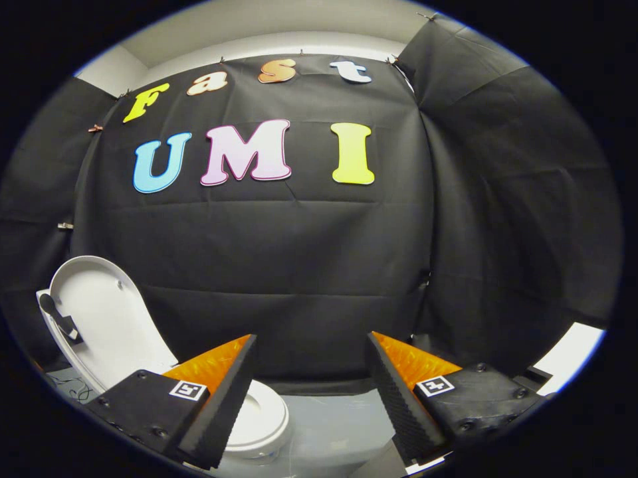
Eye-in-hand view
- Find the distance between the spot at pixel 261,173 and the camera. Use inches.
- 29.2 in
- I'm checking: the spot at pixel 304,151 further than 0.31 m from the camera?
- Yes
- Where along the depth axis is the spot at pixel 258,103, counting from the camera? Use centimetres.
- 75.7 cm
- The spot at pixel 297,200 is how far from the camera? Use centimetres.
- 73.6 cm
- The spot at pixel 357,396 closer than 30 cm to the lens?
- No
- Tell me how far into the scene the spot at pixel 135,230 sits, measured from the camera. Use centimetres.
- 71.4 cm
